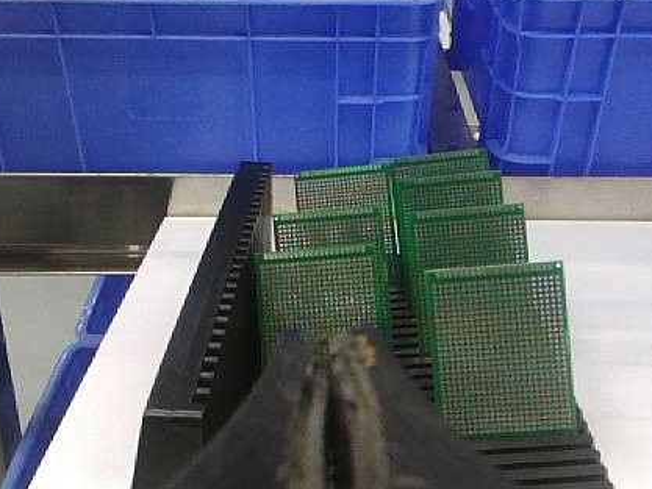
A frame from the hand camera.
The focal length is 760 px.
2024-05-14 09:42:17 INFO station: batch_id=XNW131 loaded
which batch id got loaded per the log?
The log shows batch id XNW131 was loaded.
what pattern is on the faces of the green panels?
grid of small holes
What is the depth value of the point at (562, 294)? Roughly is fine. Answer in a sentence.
Along the camera's viewing axis, the point at (562, 294) is 13 inches out.
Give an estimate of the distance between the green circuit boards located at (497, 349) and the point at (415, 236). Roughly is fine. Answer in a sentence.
Between the green circuit boards located at (497, 349) and the point at (415, 236), the distance is 3 inches.
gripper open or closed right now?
closed, or nearly so
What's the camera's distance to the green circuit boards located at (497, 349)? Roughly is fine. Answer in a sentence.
In camera coordinates, the green circuit boards located at (497, 349) has a depth of 13 inches.
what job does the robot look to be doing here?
It seems to be picking or placing green circuit boards in a black slotted rack.
